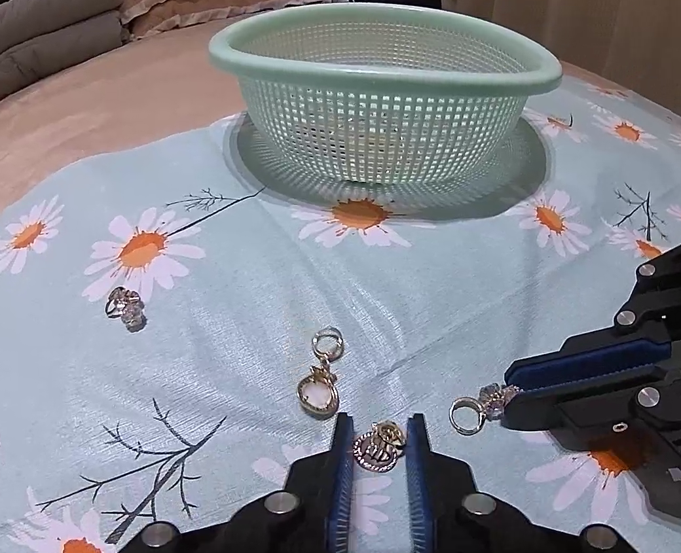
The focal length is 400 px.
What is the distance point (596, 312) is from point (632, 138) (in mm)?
262

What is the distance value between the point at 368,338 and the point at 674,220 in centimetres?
24.1

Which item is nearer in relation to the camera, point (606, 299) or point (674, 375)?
point (674, 375)

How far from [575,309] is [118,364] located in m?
0.184

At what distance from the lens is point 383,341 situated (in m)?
0.140

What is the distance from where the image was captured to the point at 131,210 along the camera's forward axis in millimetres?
195

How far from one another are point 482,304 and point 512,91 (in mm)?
94

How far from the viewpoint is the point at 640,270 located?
12.4 centimetres

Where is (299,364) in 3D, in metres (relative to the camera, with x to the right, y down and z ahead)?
(-0.014, 0.029, 0.132)

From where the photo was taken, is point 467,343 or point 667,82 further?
point 667,82

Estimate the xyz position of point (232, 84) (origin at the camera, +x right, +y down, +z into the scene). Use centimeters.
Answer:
(-10.9, -19.2, 35.9)

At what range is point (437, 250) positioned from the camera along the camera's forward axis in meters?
0.174

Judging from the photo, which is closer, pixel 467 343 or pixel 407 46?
pixel 467 343

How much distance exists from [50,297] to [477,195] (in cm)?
21.9

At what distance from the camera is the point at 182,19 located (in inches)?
38.92

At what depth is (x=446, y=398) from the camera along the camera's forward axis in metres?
0.123

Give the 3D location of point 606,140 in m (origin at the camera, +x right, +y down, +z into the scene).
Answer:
(0.223, -0.126, 0.280)

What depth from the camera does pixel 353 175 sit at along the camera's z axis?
0.207 metres

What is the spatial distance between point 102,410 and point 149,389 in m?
0.019

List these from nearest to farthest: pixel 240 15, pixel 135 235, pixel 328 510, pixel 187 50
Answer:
pixel 328 510, pixel 135 235, pixel 187 50, pixel 240 15

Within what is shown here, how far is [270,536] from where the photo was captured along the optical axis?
65mm

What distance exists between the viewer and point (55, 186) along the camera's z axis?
220 millimetres

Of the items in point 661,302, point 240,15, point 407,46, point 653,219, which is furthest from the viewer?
point 240,15
